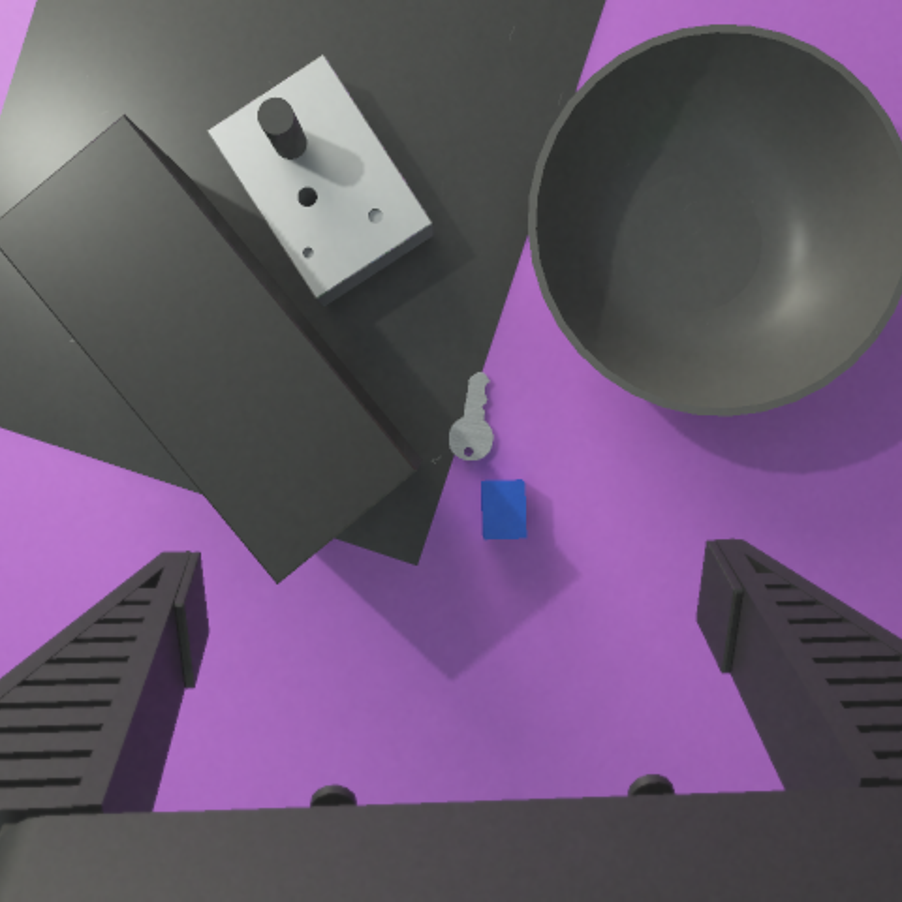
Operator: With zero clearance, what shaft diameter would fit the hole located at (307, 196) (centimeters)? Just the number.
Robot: 0.8
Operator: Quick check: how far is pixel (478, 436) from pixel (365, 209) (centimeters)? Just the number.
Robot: 10.2
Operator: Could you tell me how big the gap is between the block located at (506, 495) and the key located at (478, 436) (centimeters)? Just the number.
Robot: 0.9
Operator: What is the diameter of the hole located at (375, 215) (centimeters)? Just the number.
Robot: 0.6
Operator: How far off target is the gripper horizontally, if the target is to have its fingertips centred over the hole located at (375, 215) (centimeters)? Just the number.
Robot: 11.1
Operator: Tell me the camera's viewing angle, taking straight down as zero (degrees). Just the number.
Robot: 2
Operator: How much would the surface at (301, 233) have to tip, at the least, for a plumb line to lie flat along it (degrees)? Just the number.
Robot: 90
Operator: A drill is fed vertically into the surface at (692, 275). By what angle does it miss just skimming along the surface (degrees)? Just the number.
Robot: 90
